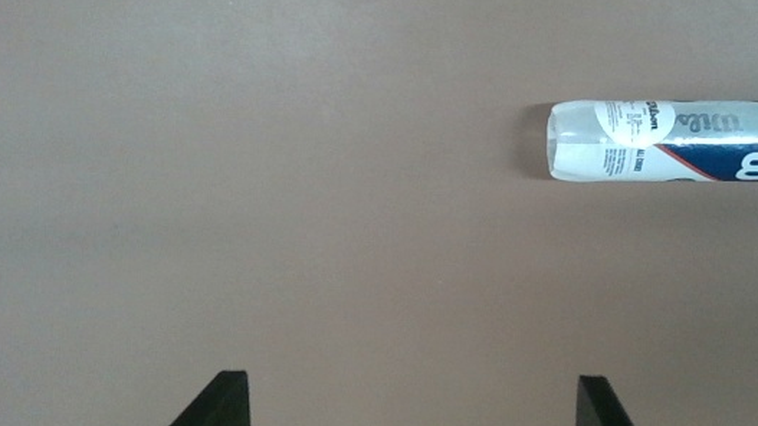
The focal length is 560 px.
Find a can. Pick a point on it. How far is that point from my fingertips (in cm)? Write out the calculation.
Where the fingertips would meet: pixel (414, 407), depth ≈ 16.4 cm
Can: pixel (599, 140), depth ≈ 48.4 cm
Ahead = object depth - fingertip depth = 48.4 - 16.4 = 32.0 cm
Right of the fingertips ≈ 14.1 cm
Down from the fingertips ≈ -11.1 cm
Straight-line distance = √(ahead² + right² + down²) = √(32.0² + 14.1² + (-11.1)²) = 36.7 cm
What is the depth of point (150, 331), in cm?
62.8
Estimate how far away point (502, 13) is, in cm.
53.0
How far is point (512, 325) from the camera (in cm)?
60.7
